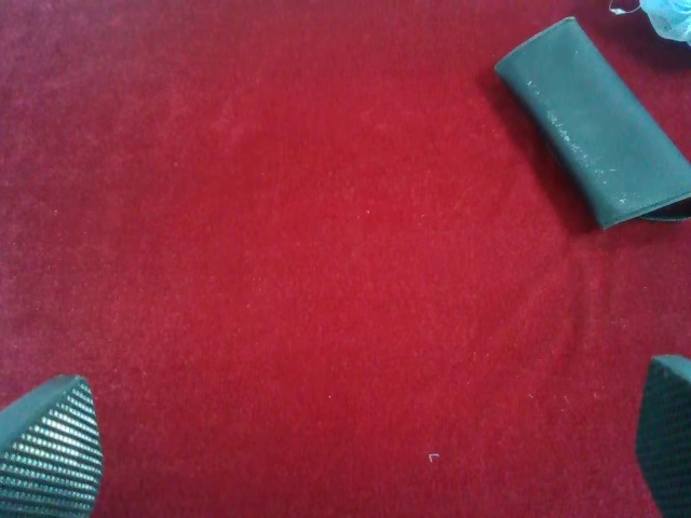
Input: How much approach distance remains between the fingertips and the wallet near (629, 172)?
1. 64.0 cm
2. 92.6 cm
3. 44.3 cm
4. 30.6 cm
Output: 4
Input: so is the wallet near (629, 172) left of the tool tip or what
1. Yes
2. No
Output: 2
